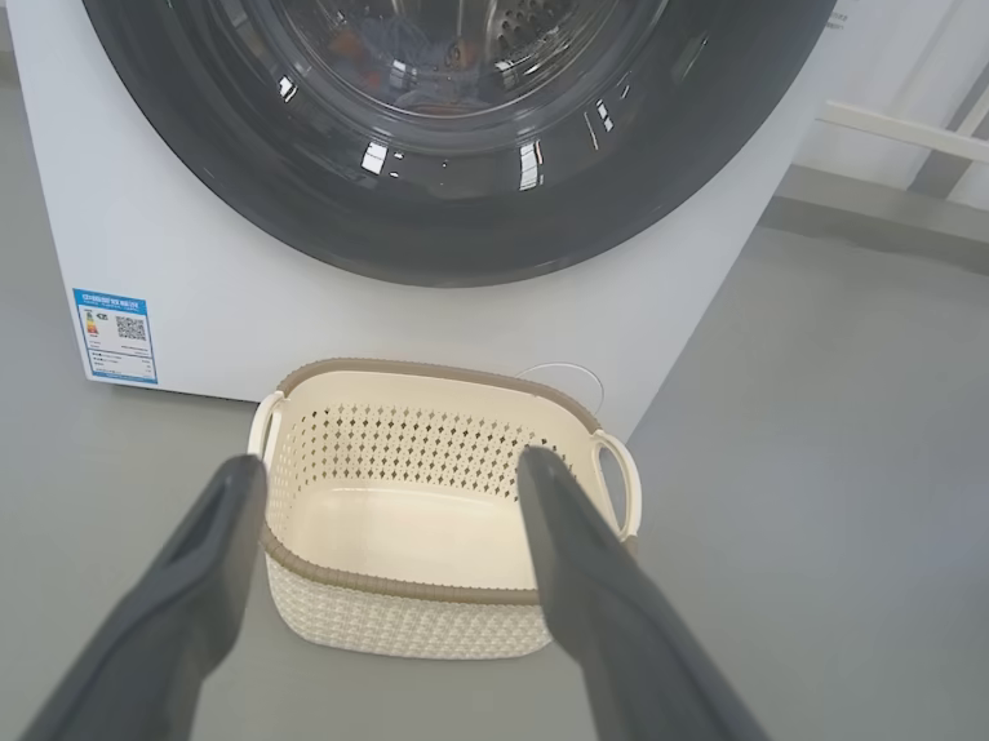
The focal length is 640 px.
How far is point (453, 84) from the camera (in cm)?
47.1
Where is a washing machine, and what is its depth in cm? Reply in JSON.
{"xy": [418, 123], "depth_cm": 48.2}
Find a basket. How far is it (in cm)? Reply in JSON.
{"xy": [390, 439], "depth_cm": 58.8}
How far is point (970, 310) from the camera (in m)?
1.165
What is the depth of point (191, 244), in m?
0.519
